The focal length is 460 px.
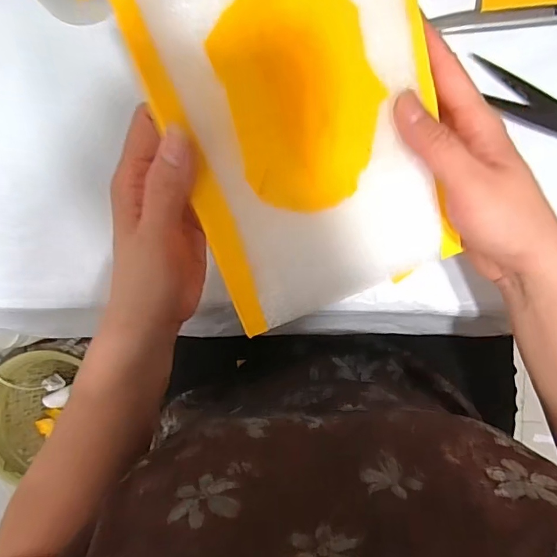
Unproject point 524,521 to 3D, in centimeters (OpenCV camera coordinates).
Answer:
(11.3, 11.1, 19.3)

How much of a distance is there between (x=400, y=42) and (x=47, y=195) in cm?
31.8

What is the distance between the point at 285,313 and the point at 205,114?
11.2 centimetres

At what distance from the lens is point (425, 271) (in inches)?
14.59

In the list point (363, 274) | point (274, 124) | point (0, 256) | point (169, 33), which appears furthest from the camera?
point (0, 256)

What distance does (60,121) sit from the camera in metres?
0.417

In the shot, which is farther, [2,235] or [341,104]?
[2,235]

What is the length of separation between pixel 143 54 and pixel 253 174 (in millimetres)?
70

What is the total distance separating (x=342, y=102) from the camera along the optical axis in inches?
9.49

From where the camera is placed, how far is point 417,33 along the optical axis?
24.2 centimetres

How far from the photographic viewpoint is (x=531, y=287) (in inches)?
10.18

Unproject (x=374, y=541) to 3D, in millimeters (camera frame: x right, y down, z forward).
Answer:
(42, 114, 186)

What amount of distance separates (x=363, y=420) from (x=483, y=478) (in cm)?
7.6

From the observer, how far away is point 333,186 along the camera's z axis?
252mm

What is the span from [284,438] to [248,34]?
20.7 cm

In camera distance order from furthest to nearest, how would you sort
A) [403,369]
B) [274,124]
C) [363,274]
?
[403,369]
[363,274]
[274,124]

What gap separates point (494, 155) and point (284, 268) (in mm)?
128

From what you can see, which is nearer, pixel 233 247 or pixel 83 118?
pixel 233 247

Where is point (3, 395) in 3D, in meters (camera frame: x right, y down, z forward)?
(-0.505, 0.222, 0.876)

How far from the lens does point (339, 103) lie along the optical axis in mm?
241

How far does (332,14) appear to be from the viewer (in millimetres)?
228

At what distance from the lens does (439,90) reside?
9.95 inches

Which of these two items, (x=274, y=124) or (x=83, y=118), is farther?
(x=83, y=118)
